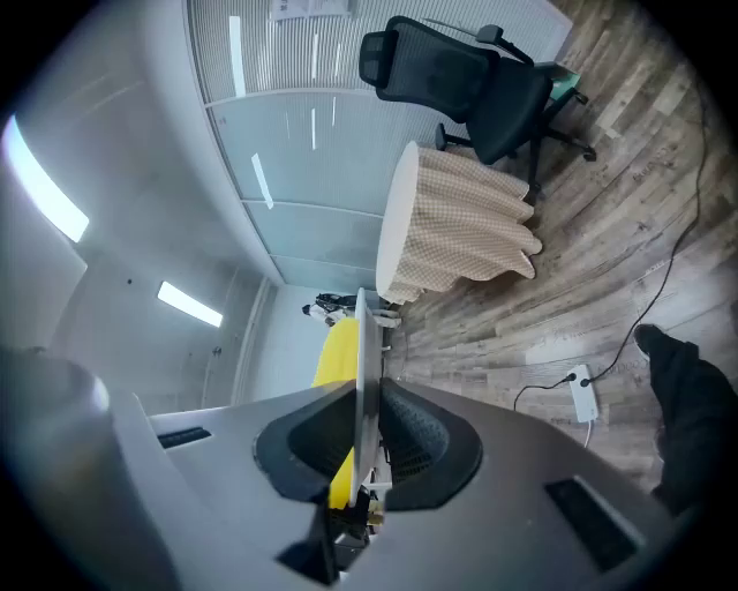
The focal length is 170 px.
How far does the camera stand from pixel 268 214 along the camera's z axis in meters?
1.745

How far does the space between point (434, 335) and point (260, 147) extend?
91.69 inches

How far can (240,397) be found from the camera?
7.619 ft

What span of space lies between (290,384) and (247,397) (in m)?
0.931

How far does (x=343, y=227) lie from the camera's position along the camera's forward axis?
1.909 m

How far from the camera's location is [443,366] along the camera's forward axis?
1.395 m

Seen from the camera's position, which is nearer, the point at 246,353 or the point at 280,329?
the point at 246,353

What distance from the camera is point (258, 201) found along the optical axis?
156.9 cm

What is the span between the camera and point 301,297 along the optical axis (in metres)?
3.463

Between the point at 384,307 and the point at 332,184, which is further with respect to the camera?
the point at 384,307

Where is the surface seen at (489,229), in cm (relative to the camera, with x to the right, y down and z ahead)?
(49.5, -27.2, 62.3)

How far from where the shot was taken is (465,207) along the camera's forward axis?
1.947 ft

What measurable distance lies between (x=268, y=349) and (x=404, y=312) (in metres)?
2.697

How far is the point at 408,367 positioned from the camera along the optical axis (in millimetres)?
2142

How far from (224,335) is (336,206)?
2.872 m

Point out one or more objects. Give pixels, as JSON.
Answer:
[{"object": "plate", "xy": [364, 345]}, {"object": "corn", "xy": [333, 353]}, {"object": "power strip", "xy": [581, 395]}]

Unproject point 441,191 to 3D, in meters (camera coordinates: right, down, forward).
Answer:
(0.274, -0.404, 0.600)

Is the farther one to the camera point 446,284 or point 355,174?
point 355,174
